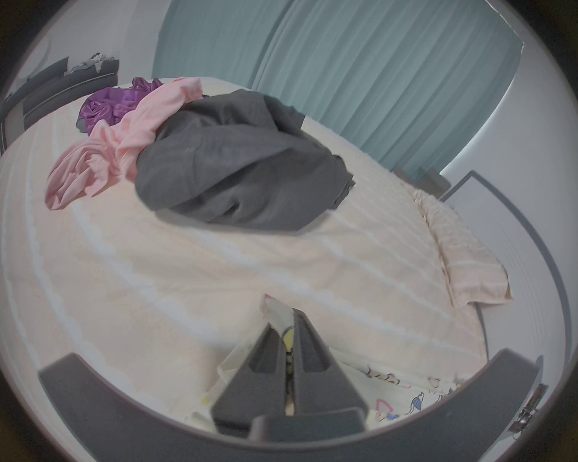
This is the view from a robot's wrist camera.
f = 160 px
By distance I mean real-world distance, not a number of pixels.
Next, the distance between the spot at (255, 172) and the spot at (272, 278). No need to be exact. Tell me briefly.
Close to 0.10 metres.
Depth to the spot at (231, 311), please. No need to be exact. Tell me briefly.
Estimated at 0.12 metres.
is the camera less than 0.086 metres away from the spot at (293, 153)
no
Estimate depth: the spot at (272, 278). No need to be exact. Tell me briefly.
0.15 metres or so.
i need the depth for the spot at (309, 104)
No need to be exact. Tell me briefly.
It's about 1.01 metres away.
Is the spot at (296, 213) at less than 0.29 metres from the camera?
yes
